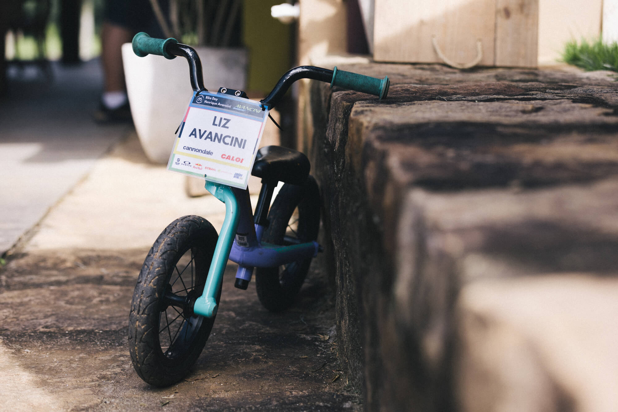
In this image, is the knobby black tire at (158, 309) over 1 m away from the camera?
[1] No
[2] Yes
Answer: [2] Yes
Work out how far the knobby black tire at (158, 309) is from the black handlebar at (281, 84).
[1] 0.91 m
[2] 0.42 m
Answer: [2] 0.42 m
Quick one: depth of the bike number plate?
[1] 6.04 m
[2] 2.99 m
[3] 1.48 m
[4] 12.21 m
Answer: [3] 1.48 m
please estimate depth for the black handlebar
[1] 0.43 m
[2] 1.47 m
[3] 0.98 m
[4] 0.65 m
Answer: [2] 1.47 m
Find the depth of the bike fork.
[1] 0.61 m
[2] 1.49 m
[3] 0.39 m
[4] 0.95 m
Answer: [2] 1.49 m
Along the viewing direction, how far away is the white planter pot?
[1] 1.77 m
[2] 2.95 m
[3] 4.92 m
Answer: [2] 2.95 m
